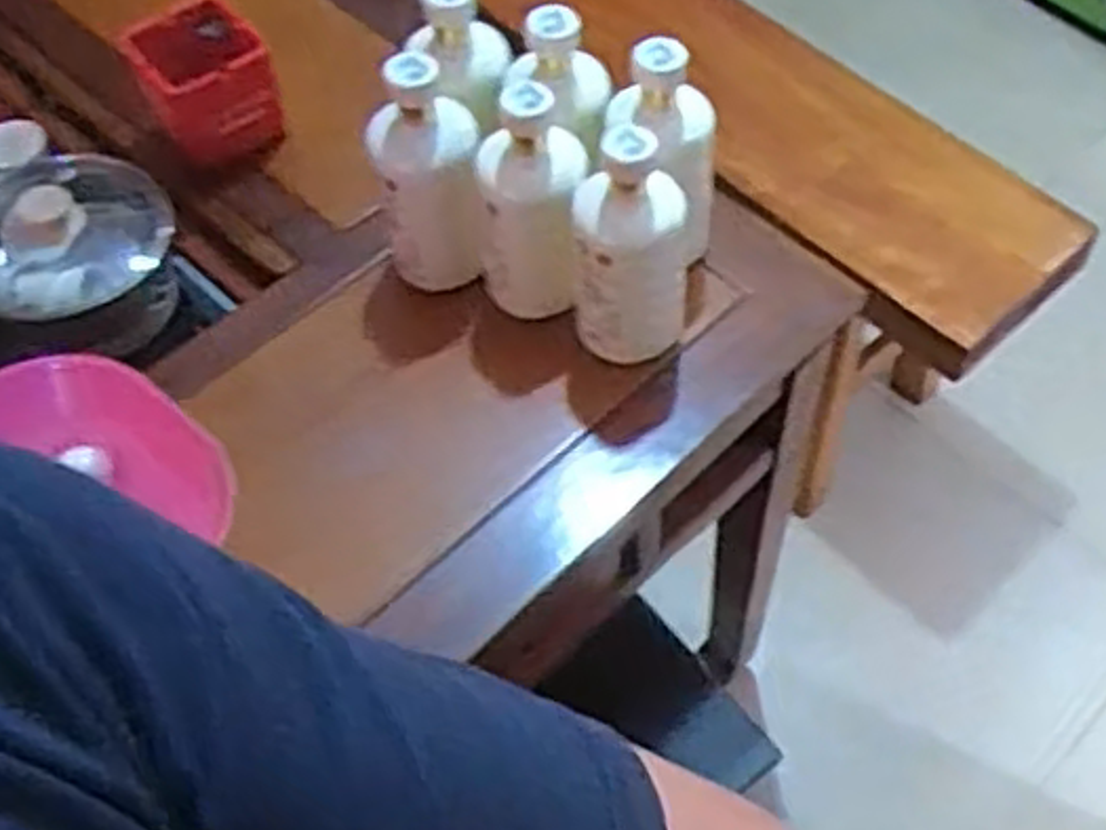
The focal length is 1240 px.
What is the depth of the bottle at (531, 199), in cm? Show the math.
Edges: (543, 84), (516, 319)
True size ≈ 17.4 cm
Apparent size = √((543 − 516)² + (319 − 84)²) = 237 px
Depth = focal length × true size ÷ apparent size = 1240 × 17.4 ÷ 237 = 91.0 cm
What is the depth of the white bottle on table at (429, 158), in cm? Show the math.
Edges: (401, 52), (458, 289)
True size ≈ 18.3 cm
Apparent size = √((458 − 401)² + (289 − 52)²) = 244 px
Depth = focal length × true size ÷ apparent size = 1240 × 18.3 ÷ 244 = 93.0 cm
